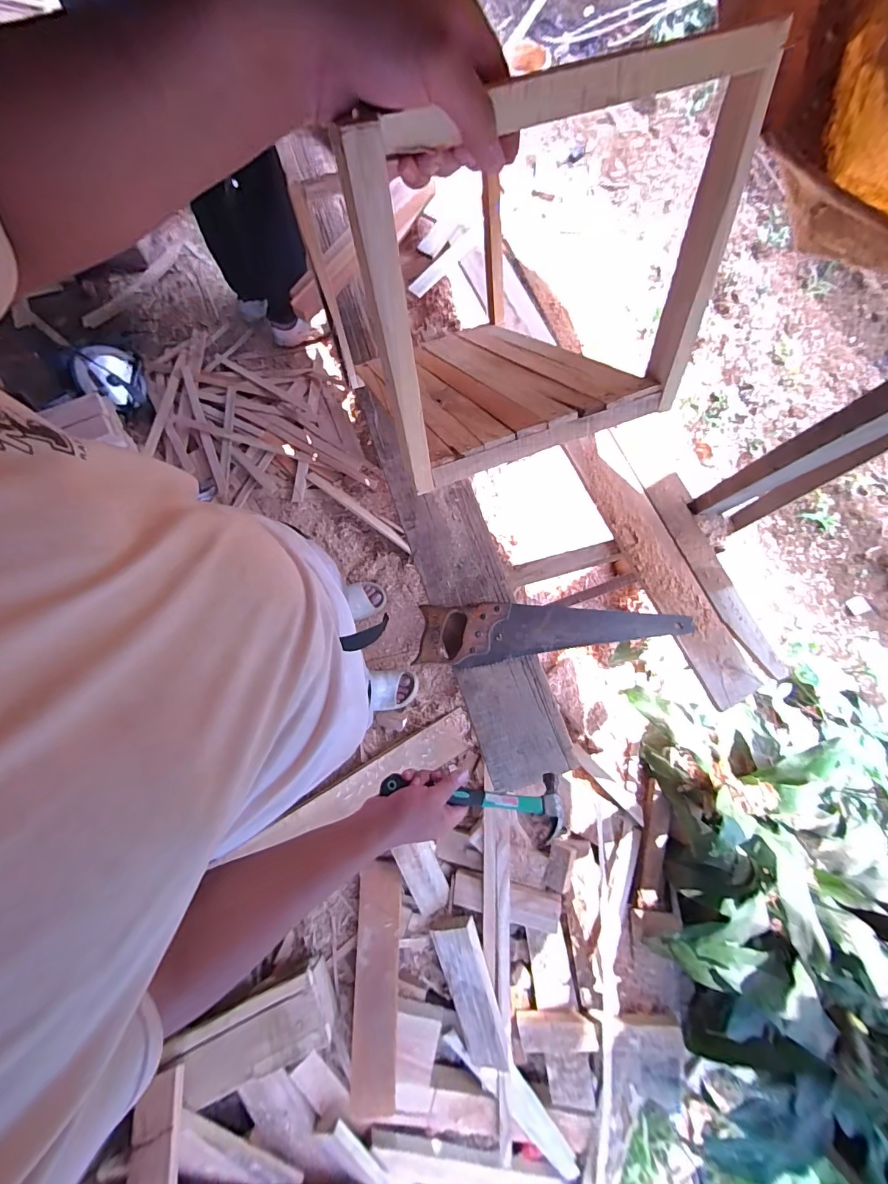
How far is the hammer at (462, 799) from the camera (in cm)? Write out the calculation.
Edges: (380, 796), (559, 796)
True size across the line of sight ≈ 24.3 cm
Size in the image = 559 - 380 = 179 px
Focal length ≈ 430 px
Depth = focal length · true size / size in the image = 430 · 24.3 / 179 = 58.4 cm
